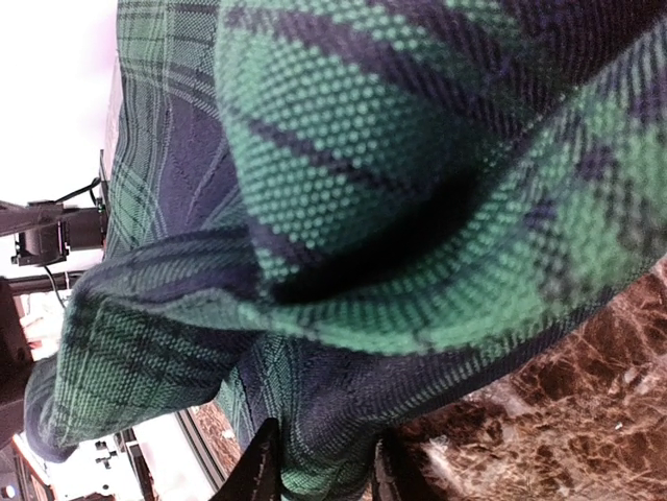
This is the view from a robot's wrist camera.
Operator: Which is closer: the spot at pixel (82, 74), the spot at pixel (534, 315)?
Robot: The spot at pixel (534, 315)
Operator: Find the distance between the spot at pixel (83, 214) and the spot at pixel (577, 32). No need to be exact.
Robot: Around 54 centimeters
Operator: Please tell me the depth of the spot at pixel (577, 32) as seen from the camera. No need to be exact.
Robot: Around 4 centimeters
